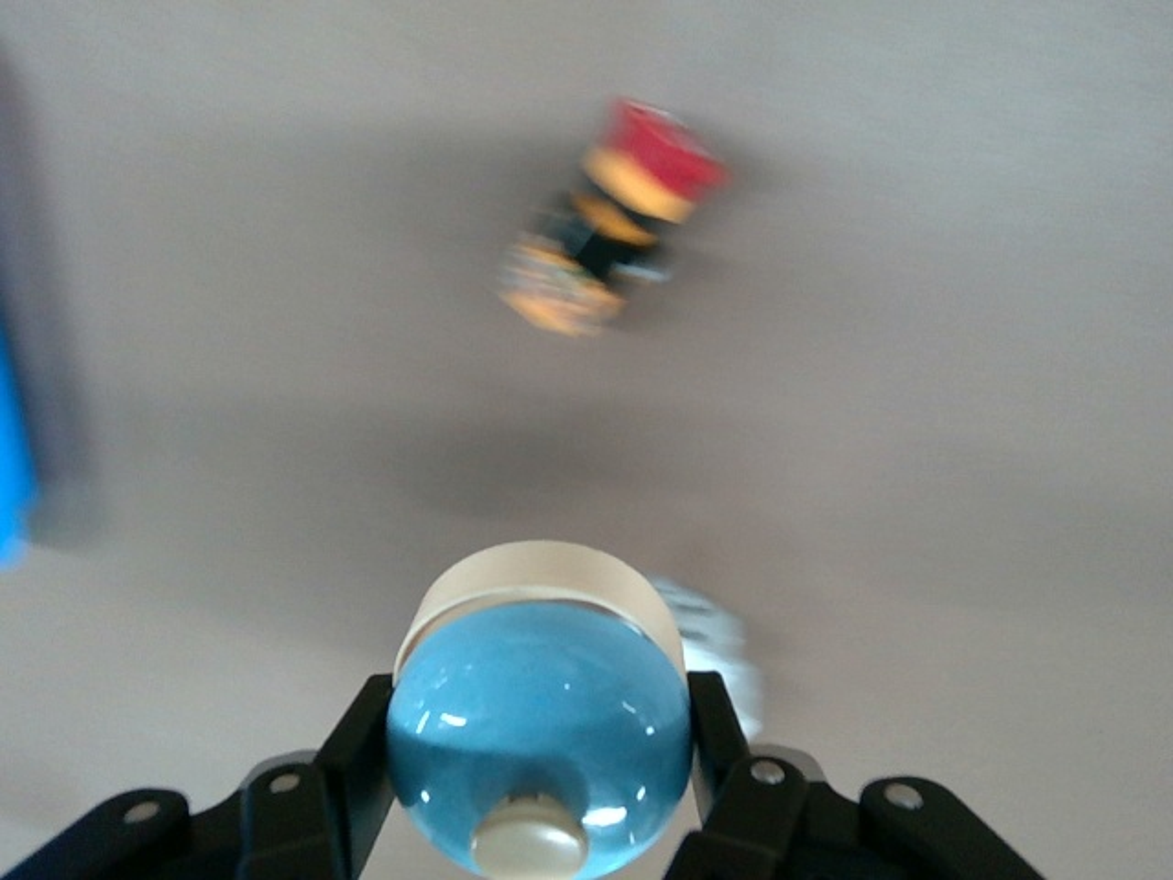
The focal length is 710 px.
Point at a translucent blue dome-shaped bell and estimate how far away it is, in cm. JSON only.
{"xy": [539, 737], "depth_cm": 11.6}
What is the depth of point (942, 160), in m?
0.232
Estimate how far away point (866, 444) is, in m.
0.275
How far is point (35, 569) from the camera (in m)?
0.408
